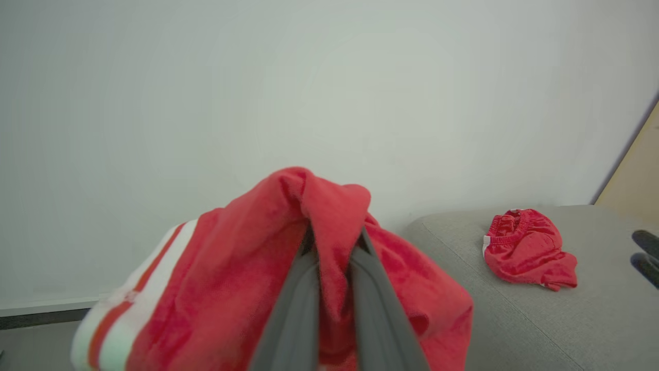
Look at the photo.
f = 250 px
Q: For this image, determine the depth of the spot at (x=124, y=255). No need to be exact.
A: 56 centimetres.
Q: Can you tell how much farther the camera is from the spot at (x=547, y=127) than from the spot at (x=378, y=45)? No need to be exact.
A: 32 centimetres.
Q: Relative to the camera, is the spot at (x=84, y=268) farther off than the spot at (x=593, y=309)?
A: Yep.
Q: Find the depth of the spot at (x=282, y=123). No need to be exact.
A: 55 centimetres.
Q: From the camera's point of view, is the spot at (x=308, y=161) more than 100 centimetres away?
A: Nope.
